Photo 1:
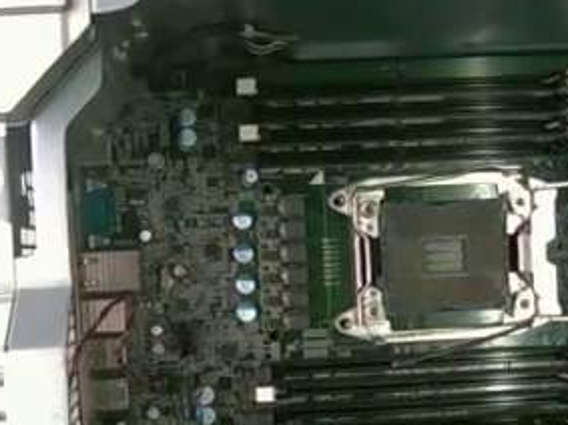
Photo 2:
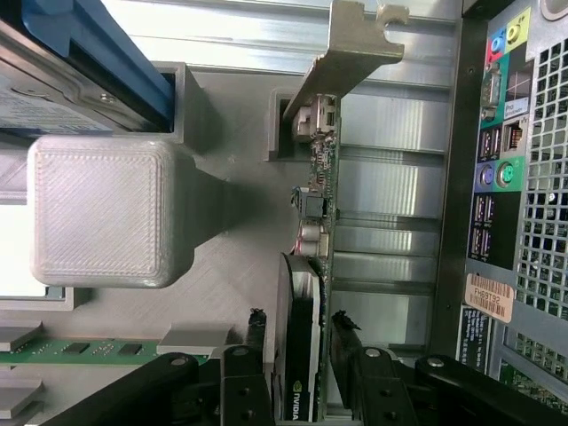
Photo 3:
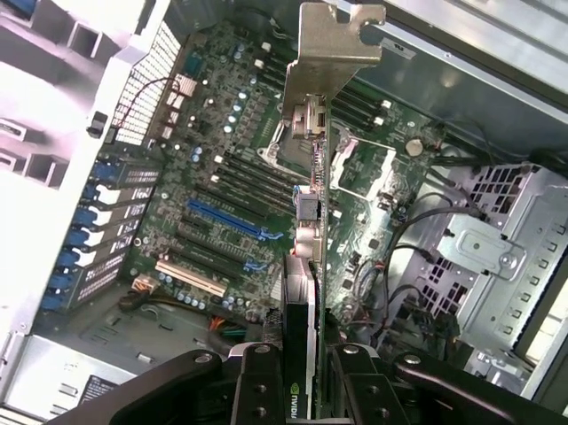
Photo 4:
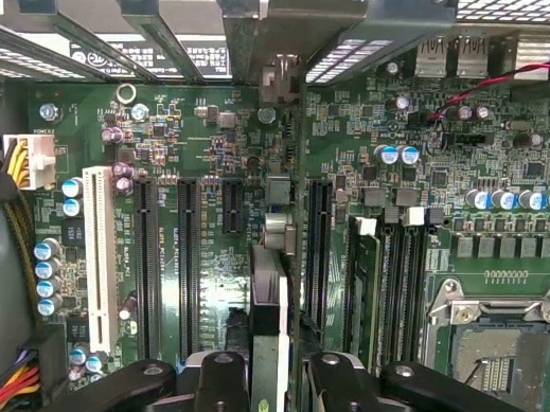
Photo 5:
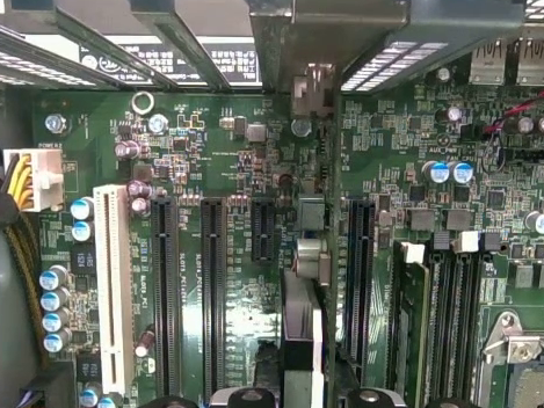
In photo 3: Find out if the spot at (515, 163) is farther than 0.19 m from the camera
Yes
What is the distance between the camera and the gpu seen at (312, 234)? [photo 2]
0.136 m or so.
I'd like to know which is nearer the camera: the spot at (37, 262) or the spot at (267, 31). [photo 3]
The spot at (37, 262).
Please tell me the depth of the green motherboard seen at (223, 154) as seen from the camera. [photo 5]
0.190 m from the camera.
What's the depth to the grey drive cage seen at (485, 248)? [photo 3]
Its depth is about 0.345 m.
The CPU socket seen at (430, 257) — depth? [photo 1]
The depth is 0.366 m.
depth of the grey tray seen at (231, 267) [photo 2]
Close to 0.205 m.
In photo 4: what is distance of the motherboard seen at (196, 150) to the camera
That's 0.192 m.
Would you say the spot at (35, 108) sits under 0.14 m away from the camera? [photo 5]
No
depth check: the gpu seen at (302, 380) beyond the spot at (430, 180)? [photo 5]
No
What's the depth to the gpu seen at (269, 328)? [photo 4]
The depth is 0.125 m.
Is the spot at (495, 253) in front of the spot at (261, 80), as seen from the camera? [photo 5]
No
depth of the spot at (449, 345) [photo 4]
Depth: 0.217 m.
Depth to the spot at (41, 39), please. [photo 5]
That's 0.104 m.
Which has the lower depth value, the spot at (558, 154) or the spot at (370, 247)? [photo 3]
The spot at (558, 154), it seems.
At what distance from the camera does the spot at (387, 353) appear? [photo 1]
About 0.362 m.
